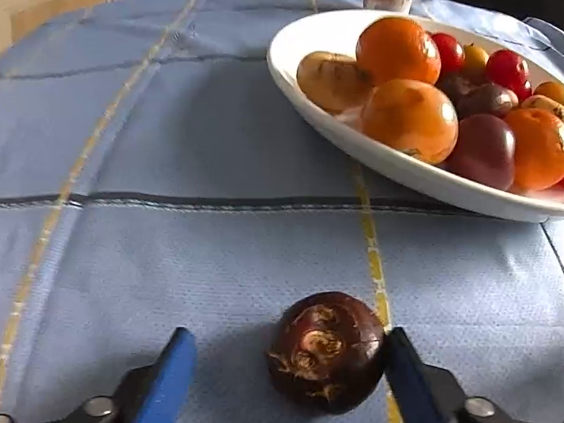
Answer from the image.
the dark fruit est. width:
1.4 inches
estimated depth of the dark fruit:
4.3 inches
